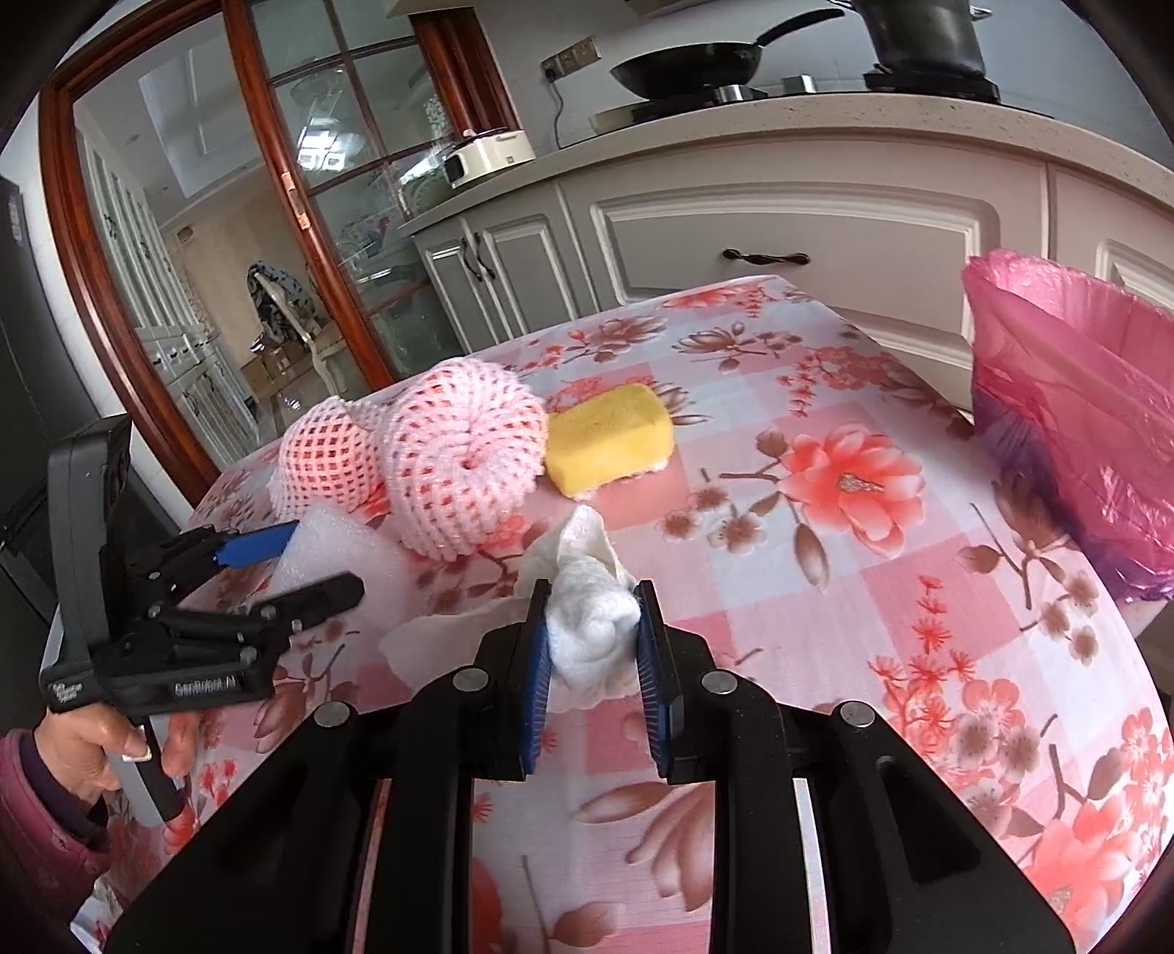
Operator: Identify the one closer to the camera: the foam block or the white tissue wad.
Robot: the white tissue wad
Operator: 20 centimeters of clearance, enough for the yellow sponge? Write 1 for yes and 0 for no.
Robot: 1
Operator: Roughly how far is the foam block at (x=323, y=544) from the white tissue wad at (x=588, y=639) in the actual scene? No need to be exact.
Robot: 17 centimeters
